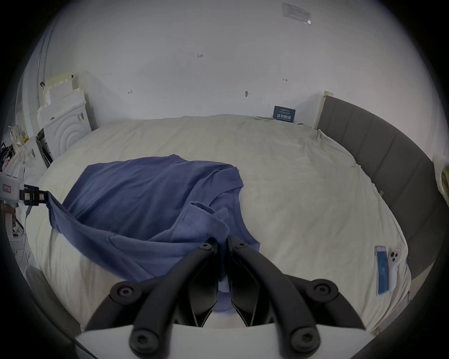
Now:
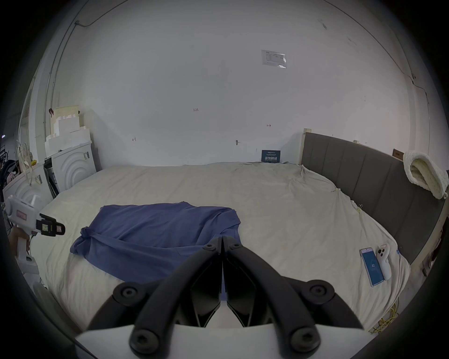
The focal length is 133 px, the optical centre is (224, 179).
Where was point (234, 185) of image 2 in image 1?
[240, 139]
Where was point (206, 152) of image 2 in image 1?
[210, 102]
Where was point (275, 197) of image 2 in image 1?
[289, 159]
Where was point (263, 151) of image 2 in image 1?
[276, 107]
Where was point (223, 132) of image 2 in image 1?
[231, 81]
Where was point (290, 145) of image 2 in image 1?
[307, 106]
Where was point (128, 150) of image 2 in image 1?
[124, 104]
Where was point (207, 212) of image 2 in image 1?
[201, 168]
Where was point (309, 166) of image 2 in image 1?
[327, 132]
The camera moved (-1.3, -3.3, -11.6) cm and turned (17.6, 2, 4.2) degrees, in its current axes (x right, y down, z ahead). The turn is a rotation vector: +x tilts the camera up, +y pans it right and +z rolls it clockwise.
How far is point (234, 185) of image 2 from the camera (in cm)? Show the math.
In image 1: (240, 139)
Lens distortion: small
Corrected for the turn = (240, 139) rotated by (-17.6, -2, -4.2) degrees = (233, 180)
Parallax in y = 180 - 185 = -5 px, too small to triangulate
Estimated depth ≈ 70.9 cm
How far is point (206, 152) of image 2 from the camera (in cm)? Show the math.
In image 1: (210, 102)
Lens distortion: too large to triangulate
Estimated depth ≈ 112.8 cm
